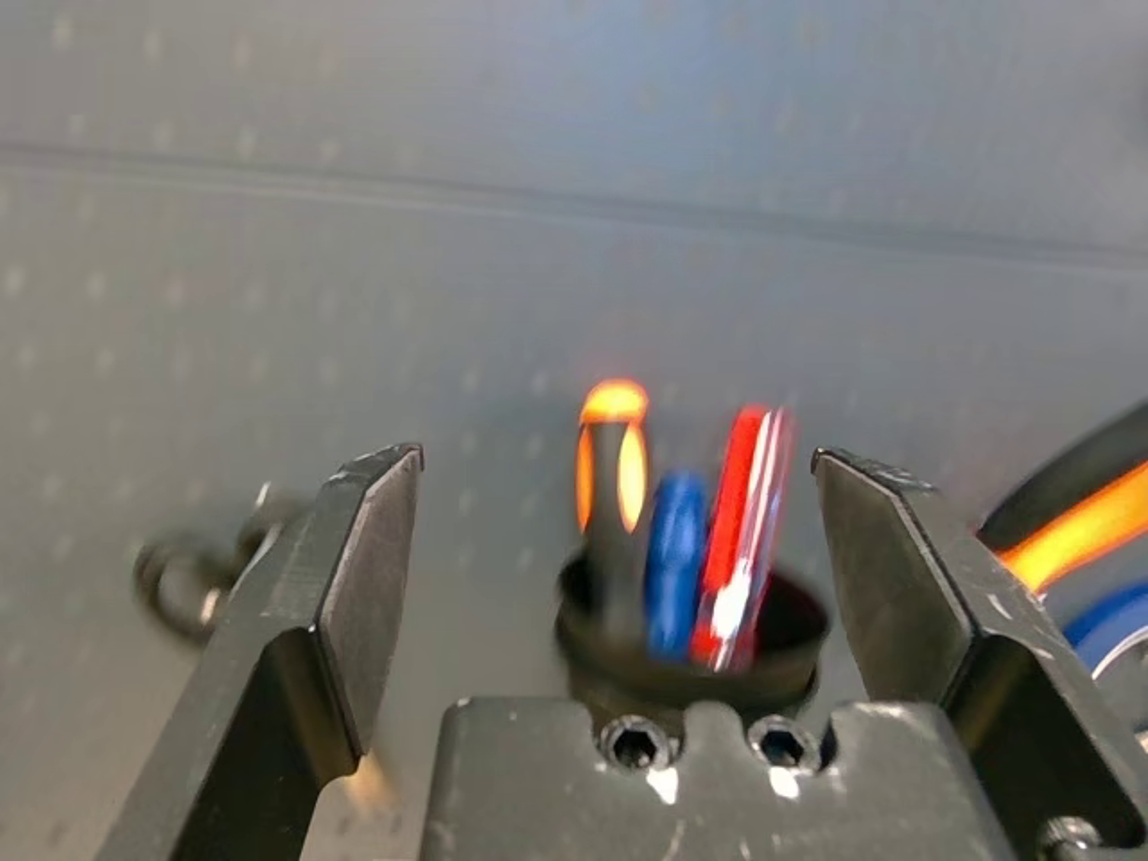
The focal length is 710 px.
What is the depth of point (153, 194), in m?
0.218
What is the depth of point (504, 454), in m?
0.264
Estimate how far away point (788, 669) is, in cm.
18.6
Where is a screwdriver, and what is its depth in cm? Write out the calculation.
Location: (675, 555)
Opposite edges: (646, 562), (699, 568)
Span in pixels = sqrt((699 - 646)^2 + (568 - 562)^2) = 53 px
True span: about 1.9 cm
Depth = focal length * true span / span in pixels = 710 * 1.9 / 53 = 25.5 cm
